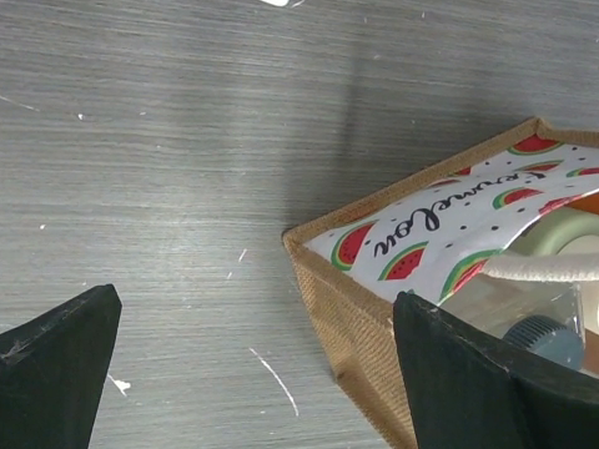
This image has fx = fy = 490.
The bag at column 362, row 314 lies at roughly 9.8 in from the camera.
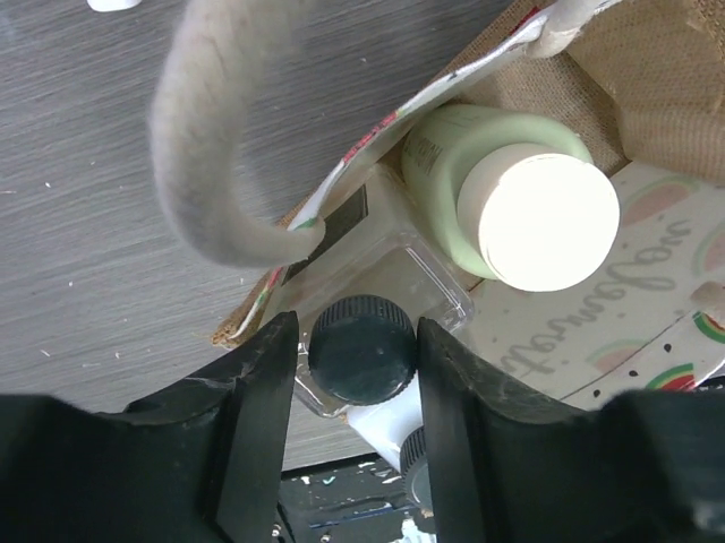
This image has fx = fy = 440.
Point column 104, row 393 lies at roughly 14.3 in from the camera.
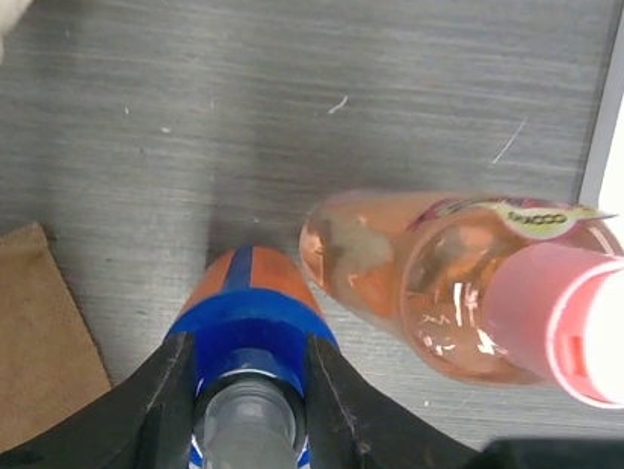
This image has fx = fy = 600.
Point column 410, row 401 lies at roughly 13.0 in from the camera.
